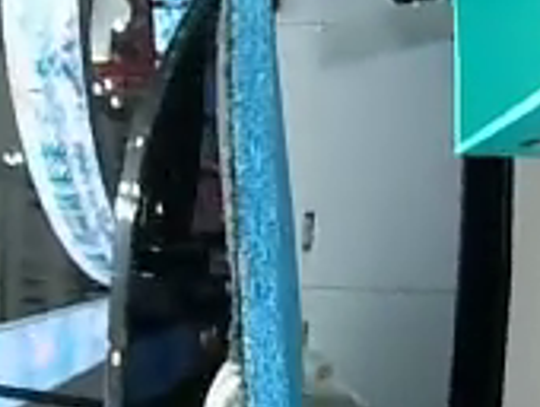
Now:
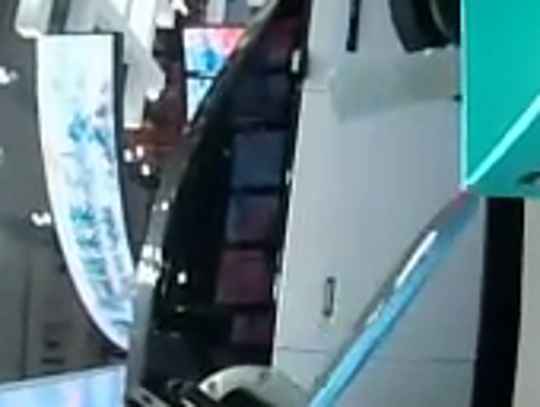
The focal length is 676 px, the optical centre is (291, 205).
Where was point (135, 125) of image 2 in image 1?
[102, 58]
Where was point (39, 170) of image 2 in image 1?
[9, 108]
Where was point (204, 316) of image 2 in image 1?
[184, 252]
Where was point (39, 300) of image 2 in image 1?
[16, 239]
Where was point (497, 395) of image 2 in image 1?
[479, 324]
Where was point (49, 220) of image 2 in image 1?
[21, 159]
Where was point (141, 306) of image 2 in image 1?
[120, 245]
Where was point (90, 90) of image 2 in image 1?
[56, 26]
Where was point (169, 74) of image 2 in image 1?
[135, 5]
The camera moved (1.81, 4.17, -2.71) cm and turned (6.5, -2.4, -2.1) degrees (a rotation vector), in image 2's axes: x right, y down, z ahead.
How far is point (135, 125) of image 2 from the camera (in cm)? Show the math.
Same point in image 1: (102, 58)
Lens distortion: too large to triangulate
Depth by eye ≈ 730.0 cm
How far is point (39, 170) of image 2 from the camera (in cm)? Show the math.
Same point in image 1: (9, 108)
Lens distortion: too large to triangulate
Depth by eye ≈ 750.8 cm
